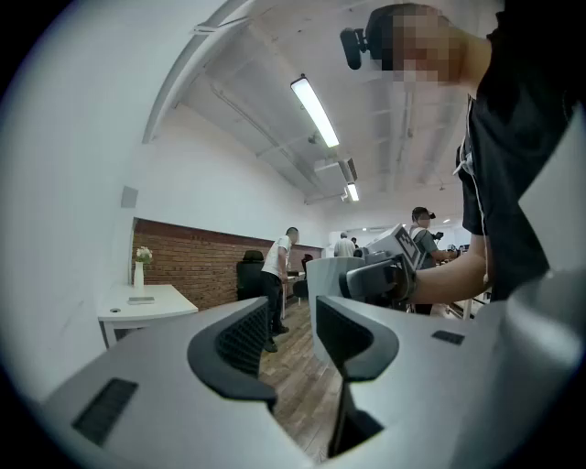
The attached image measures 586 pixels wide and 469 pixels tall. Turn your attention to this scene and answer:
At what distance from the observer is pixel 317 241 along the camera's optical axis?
4.652 metres

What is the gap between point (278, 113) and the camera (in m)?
1.722

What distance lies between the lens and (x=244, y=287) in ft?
6.561

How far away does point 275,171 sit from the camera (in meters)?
2.874

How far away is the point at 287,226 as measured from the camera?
3127mm

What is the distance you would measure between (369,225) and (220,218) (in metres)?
4.595

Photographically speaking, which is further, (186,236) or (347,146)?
(347,146)

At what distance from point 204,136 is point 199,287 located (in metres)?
2.016

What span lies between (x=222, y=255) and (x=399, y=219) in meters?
5.157

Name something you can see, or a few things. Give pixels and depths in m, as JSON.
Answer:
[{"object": "long fluorescent ceiling tube", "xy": [315, 112], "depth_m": 1.353}]

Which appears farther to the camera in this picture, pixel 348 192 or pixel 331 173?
pixel 348 192

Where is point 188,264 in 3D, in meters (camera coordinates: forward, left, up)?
(1.419, 1.266, -0.379)

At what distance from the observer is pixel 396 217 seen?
4.054m

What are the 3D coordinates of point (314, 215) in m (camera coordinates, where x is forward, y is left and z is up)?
(4.612, -0.726, 0.584)

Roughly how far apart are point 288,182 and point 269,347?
328.3cm

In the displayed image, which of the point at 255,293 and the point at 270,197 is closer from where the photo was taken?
the point at 255,293

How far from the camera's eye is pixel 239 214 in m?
2.022

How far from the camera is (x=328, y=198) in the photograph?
12.575 ft
